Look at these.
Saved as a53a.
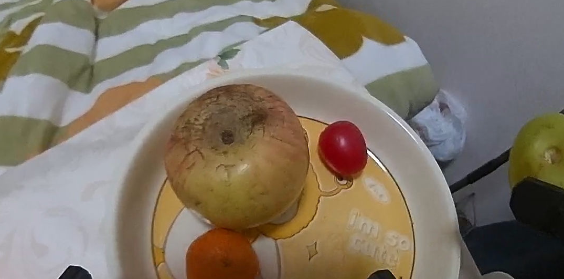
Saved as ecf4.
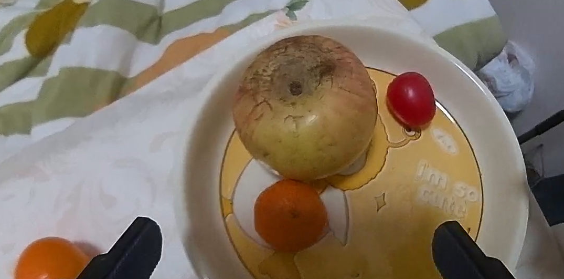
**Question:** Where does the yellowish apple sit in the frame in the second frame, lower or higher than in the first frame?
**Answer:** Higher.

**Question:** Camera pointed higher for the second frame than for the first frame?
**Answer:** No.

